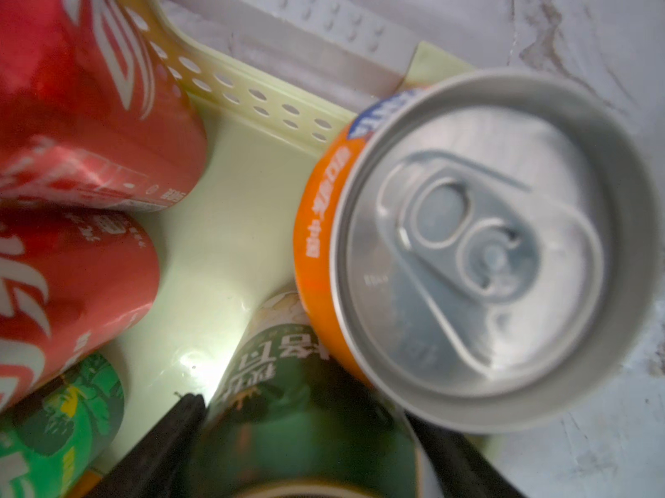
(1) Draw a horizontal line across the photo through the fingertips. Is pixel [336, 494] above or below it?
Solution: Below.
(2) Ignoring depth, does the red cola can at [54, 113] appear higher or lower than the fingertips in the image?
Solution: Higher.
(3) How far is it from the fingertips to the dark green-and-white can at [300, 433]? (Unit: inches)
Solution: 1.6 in.
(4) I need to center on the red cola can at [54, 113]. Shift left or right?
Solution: Left.
